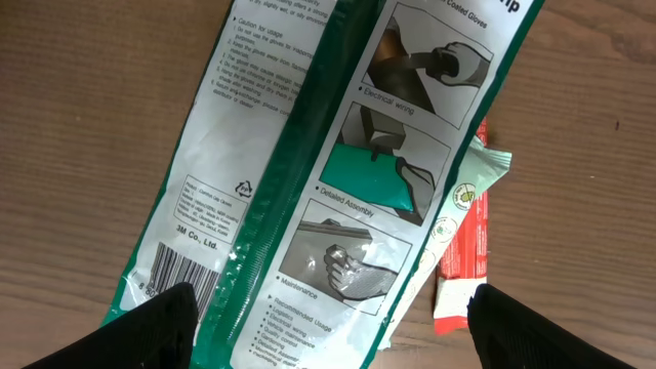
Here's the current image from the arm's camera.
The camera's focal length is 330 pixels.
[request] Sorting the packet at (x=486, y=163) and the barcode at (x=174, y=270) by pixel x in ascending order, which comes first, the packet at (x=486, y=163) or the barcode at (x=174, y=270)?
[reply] the barcode
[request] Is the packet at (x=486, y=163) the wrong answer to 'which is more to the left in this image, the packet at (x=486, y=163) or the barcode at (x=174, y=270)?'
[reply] yes
